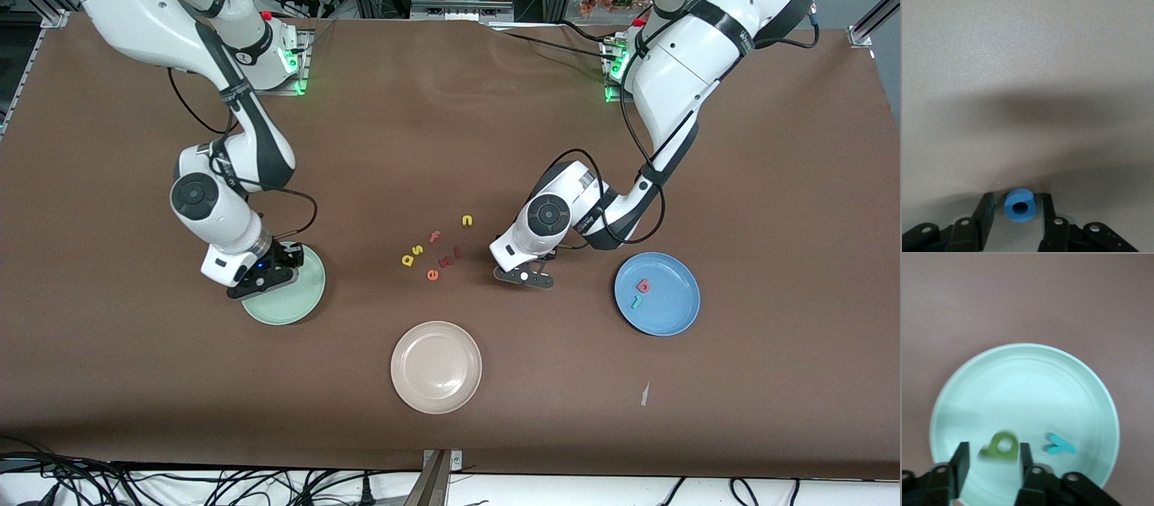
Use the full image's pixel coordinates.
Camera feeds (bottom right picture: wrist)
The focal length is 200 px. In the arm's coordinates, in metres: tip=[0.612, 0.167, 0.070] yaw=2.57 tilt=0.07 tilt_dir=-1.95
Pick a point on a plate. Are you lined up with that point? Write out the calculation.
Plate: pixel (1023, 385)
Spot straight below the gripper: (997, 441)
Gap right in the image ≈ 0.028 m
Gap up in the image ≈ 0.051 m
Image right, in the arm's axes = (cos(yaw), sin(yaw)) = (cos(2.57), sin(2.57)) = (-0.841, 0.541)
Image up, in the arm's axes = (-sin(yaw), cos(yaw)) = (-0.541, -0.841)
Move = gap right × image right + gap up × image up = 0.028 × (-0.841, 0.541) + 0.051 × (-0.541, -0.841) = (-0.051, -0.028) m
Goal = tip + move = (0.612, 0.167) + (-0.051, -0.028) = (0.561, 0.139) m
Length of the move = √((-0.051)² + (-0.028)²) = 0.058 m
Lined up (within 0.02 m)? 0.058 ≥ 0.02, so no
